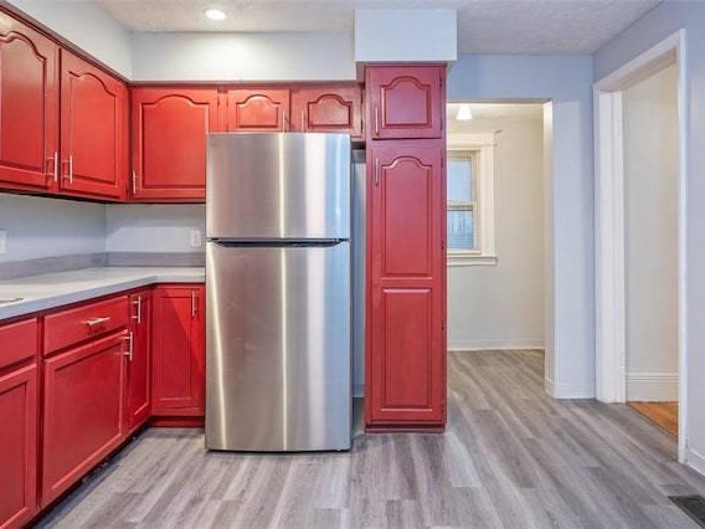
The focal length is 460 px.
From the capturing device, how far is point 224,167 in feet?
7.44

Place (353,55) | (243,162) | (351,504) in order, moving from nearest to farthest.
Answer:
1. (351,504)
2. (243,162)
3. (353,55)

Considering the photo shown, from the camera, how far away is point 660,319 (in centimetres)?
302

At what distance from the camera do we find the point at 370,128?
2.54 metres

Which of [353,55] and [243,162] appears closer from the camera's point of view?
[243,162]

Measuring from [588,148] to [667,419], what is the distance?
1.77 meters

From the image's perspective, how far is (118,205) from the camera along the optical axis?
9.99ft

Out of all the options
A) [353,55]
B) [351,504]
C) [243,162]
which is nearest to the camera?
[351,504]

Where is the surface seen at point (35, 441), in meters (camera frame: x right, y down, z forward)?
(-1.12, 0.63, 1.65)

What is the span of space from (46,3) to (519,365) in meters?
3.96

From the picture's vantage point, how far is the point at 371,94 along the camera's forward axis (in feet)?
8.34

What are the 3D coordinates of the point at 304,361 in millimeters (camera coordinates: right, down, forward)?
(-238, 487, 2291)

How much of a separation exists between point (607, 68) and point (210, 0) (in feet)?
7.91

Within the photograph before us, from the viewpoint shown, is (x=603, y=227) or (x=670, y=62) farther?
(x=603, y=227)

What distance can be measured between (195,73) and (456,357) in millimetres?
3190

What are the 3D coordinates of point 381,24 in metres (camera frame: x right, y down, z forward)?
(0.16, -1.30, 2.48)

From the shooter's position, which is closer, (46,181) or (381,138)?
(46,181)

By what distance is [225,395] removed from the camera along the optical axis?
232 centimetres

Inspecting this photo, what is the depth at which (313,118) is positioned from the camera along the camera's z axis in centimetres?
278

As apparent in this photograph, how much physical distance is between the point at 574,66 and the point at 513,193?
1.61m

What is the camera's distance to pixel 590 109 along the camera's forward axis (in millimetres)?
3047

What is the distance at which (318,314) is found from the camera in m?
2.29

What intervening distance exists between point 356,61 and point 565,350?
2279 millimetres
